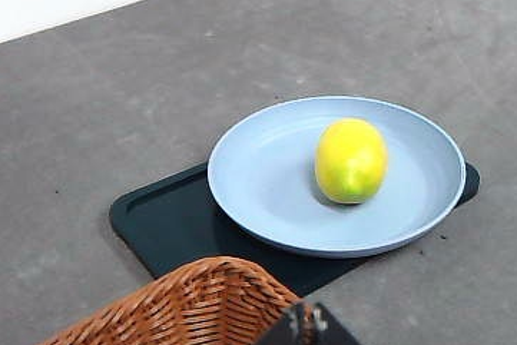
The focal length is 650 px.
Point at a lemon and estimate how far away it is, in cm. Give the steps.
Pixel: (351, 153)
Opposite edges: (315, 160), (387, 160)
Size in pixels = 387 - 315 = 72 px
Physical size ≈ 5.5 cm
Depth = focal length × physical size / size in pixels = 650 × 5.5 / 72 = 49.7 cm
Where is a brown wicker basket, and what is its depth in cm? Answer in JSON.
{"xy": [174, 335], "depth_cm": 37.9}
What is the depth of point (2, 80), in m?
0.666
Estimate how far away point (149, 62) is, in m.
0.701
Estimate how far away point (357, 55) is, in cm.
71.5
